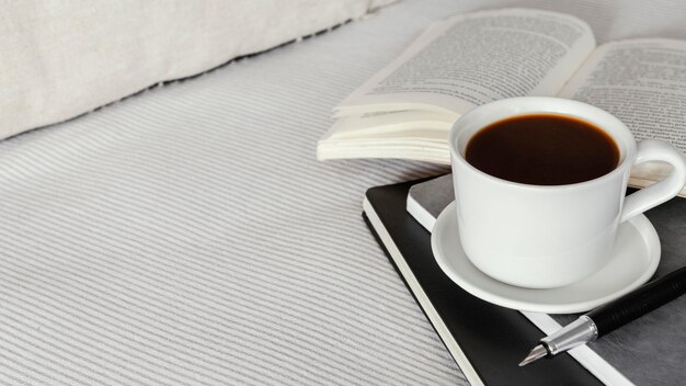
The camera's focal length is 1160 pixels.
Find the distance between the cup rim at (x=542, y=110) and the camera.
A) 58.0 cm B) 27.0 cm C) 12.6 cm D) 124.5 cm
A) 58.0 cm
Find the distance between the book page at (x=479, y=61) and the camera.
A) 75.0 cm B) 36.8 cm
A) 75.0 cm
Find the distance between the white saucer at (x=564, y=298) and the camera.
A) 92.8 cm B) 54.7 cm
B) 54.7 cm
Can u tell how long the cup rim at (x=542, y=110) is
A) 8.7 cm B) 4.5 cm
A) 8.7 cm
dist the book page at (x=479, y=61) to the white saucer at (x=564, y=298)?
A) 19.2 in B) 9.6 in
B) 9.6 in
